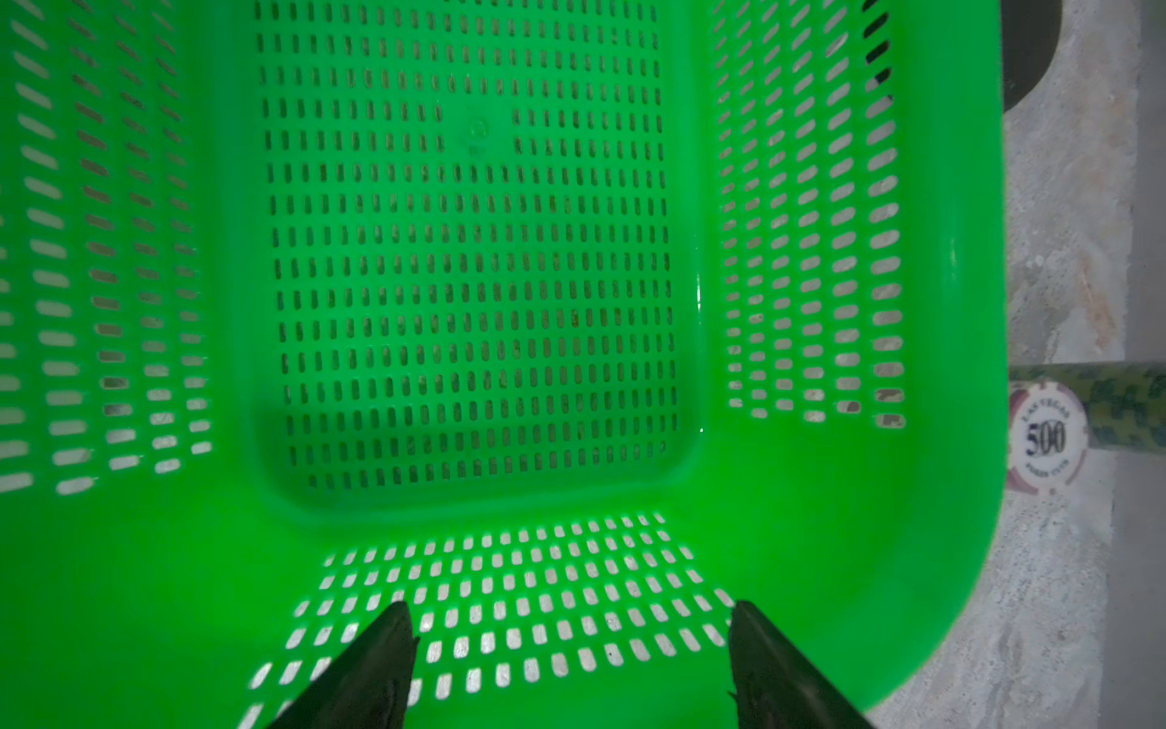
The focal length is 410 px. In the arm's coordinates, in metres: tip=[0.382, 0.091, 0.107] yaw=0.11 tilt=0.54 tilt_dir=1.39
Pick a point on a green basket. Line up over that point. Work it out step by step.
Green basket: pixel (504, 312)
Where the gripper would land: (536, 527)
Offset right in the picture: about -0.014 m
Offset up in the picture: about 0.084 m
Picture right, in the arm's axes = (cos(yaw), sin(yaw)) = (cos(0.11), sin(0.11)) = (0.994, 0.110)
Picture up, in the arm's axes = (-sin(yaw), cos(yaw)) = (-0.110, 0.994)
Move = offset right * picture right + offset up * picture up = -0.014 * (0.994, 0.110) + 0.084 * (-0.110, 0.994) = (-0.023, 0.082) m
Goal = tip + move = (0.382, 0.091) + (-0.023, 0.082) = (0.359, 0.173) m
Distance to move = sqrt((-0.023)^2 + 0.082^2) = 0.085 m
Lined up before moving (within 0.02 m)? 0.085 >= 0.02, so no
